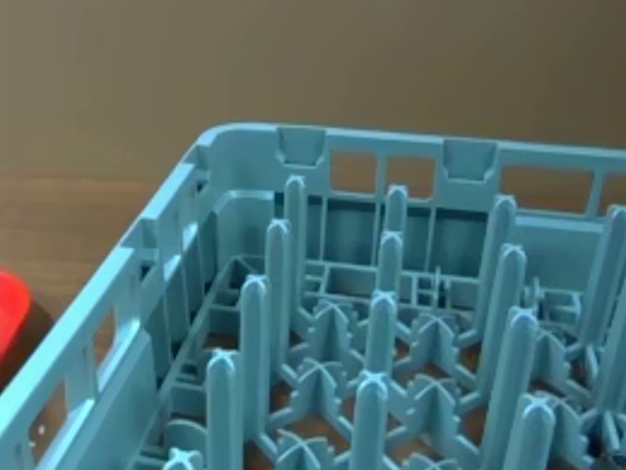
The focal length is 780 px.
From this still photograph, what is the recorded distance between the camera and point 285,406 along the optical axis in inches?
15.38

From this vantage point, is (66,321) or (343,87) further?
(343,87)

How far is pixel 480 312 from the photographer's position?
1.461 feet

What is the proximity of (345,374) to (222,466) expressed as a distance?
102 mm

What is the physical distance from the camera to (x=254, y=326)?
12.89 inches

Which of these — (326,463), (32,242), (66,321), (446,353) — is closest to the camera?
(66,321)

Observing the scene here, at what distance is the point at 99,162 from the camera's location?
2.057 ft

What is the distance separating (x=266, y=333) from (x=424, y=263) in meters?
0.18

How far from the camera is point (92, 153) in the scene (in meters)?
0.62

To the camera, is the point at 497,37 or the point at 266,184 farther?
the point at 497,37

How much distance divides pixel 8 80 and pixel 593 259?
444 millimetres

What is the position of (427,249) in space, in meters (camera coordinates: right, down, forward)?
(0.067, 0.008, 0.483)

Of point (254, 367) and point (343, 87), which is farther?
point (343, 87)

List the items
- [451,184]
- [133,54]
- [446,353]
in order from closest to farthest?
[446,353] < [451,184] < [133,54]

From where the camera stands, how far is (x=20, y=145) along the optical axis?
2.037 ft

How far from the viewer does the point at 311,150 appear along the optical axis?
1.517 feet

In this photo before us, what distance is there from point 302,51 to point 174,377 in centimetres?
29.6

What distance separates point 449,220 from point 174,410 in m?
0.20

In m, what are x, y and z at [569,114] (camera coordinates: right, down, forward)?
(0.188, -0.090, 0.605)

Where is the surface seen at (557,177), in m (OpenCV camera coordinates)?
(0.138, -0.034, 0.470)

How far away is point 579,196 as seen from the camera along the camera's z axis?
468 mm

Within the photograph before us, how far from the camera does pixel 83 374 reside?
0.935ft

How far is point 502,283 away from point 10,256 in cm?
32.6
